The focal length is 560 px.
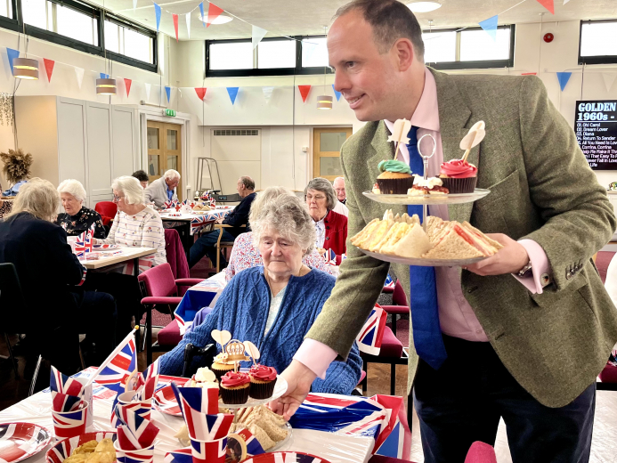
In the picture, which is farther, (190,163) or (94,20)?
(190,163)

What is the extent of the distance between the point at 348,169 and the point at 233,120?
10.9m

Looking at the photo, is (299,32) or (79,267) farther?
(299,32)

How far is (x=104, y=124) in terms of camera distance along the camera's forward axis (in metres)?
9.06

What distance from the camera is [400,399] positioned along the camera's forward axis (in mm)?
1606

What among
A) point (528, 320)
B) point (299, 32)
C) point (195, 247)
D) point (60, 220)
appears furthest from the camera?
point (299, 32)

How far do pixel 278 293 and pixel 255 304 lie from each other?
0.40ft

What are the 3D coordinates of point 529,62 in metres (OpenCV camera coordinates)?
(4.07, -3.11, 10.39)

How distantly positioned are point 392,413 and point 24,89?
8.00 meters

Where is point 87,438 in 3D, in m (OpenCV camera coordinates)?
(-0.47, 0.45, 1.20)

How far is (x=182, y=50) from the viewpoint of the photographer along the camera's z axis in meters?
12.1

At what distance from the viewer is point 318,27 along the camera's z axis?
10579mm

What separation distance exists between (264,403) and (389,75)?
30.1 inches

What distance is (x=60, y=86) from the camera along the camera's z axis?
8.56 metres

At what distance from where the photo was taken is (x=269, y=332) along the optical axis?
2.20m

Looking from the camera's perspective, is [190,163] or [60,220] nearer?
[60,220]

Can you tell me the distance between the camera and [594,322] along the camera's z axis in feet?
3.94

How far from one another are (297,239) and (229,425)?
1.59m

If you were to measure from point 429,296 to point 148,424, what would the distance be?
2.08 ft

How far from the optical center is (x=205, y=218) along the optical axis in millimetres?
8120

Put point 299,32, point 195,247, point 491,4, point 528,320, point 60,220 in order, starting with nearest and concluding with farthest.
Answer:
point 528,320 → point 60,220 → point 195,247 → point 491,4 → point 299,32

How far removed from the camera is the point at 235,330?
2259 millimetres

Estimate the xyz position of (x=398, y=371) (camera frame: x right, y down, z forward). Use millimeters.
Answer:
(651, 1016, 4075)
